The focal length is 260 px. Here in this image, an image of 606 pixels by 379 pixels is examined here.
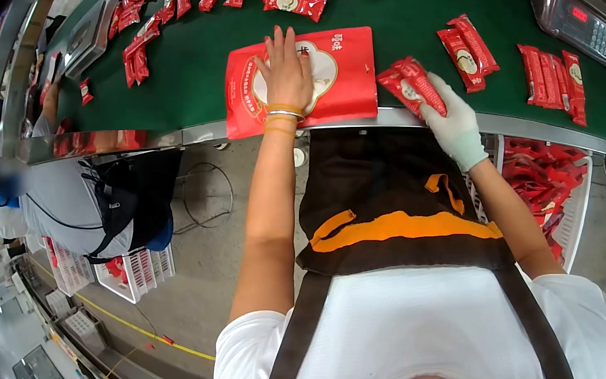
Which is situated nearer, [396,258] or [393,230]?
[396,258]

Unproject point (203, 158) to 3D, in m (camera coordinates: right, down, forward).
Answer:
(-0.524, -0.168, 1.262)

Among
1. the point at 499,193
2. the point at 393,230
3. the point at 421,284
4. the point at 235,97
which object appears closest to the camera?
the point at 421,284

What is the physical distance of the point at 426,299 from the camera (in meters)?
0.180

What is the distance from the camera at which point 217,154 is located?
4.028ft

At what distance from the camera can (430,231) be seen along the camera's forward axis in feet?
0.739

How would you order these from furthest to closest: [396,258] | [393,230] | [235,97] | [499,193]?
[235,97], [499,193], [393,230], [396,258]

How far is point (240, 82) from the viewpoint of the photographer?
1.516 ft

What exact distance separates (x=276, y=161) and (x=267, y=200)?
0.197ft

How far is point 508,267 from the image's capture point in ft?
0.532

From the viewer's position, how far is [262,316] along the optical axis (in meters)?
0.263

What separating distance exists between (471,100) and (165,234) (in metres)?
1.032

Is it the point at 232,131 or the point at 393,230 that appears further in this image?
the point at 232,131

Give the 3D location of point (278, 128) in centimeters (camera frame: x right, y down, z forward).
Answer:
(-4.0, -9.5, 39.0)

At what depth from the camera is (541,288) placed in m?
0.151

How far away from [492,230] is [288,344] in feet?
0.762

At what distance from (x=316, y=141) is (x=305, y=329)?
18.78 inches

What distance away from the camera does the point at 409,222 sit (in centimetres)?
24.7

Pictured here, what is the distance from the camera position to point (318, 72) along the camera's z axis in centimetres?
41.0

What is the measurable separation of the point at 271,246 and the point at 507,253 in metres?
0.300

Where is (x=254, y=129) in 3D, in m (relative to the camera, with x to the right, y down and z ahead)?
(-0.096, -0.117, 0.484)

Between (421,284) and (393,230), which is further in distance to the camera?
(393,230)

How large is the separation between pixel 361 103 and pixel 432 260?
286 millimetres
